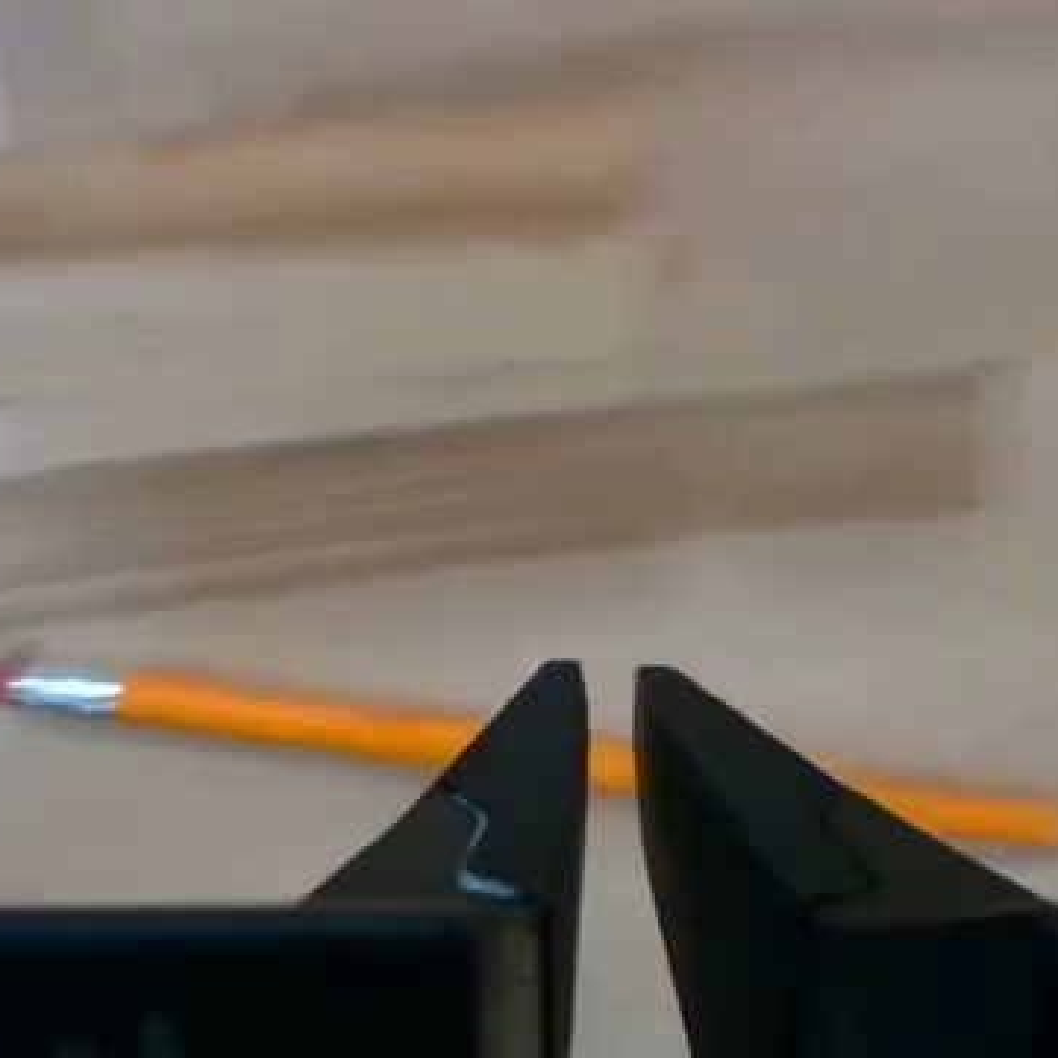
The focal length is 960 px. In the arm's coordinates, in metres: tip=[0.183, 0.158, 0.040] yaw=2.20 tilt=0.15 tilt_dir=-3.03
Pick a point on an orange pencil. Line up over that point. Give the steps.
Orange pencil: at (310, 721)
Where the gripper would land: (568, 605)
Gap right in the image ≈ -0.041 m
Gap up in the image ≈ -0.019 m
Image right, in the arm's axes = (cos(yaw), sin(yaw)) = (cos(2.20), sin(2.20)) = (-0.589, 0.808)
Image up, in the arm's axes = (-sin(yaw), cos(yaw)) = (-0.808, -0.589)
Move = gap right · image right + gap up · image up = -0.041 · (-0.589, 0.808) + (-0.019) · (-0.808, -0.589) = (0.040, -0.022) m
Target = tip + move = (0.183, 0.158) + (0.040, -0.022) = (0.223, 0.136) m
Length of the move = √(0.040² + (-0.022)²) = 0.046 m
Lined up before the move (within 0.02 m)? 0.046 ≥ 0.02, so no
